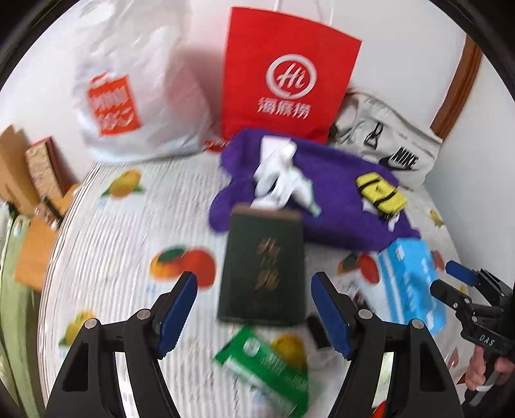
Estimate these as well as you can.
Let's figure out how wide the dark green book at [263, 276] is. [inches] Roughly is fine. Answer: 3 in, roughly.
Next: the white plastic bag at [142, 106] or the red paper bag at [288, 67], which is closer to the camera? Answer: The white plastic bag, I think.
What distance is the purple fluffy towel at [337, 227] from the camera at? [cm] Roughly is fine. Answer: Looks like 25 cm.
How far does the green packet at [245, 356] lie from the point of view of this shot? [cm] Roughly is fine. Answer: The depth is 17 cm.
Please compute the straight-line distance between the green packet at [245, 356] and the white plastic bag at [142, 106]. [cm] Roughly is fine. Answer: Best guess: 33 cm.
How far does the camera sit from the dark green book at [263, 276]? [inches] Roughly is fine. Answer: It's roughly 7 in from the lens.
